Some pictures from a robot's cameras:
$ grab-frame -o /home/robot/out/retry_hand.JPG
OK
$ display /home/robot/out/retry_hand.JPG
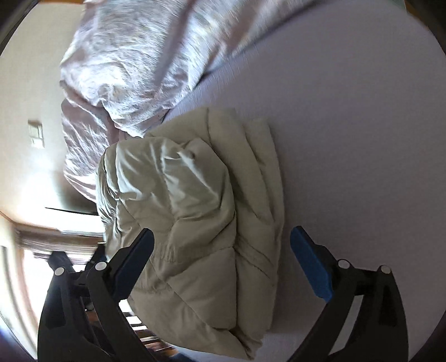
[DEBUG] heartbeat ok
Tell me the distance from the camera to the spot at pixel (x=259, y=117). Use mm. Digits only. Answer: 178
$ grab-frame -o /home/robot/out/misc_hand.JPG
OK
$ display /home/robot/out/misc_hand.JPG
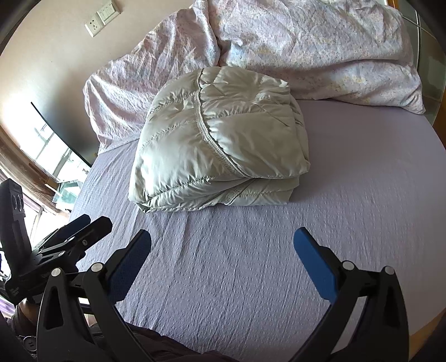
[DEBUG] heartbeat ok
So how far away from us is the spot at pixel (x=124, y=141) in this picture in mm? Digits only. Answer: 501
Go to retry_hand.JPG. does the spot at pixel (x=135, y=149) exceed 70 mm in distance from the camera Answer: yes
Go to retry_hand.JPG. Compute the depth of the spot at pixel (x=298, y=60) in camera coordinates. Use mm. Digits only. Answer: 145
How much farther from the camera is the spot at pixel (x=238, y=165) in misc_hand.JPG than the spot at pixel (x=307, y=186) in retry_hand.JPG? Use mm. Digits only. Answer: 73
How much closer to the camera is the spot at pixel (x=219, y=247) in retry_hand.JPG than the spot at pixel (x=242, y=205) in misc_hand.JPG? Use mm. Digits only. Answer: 106
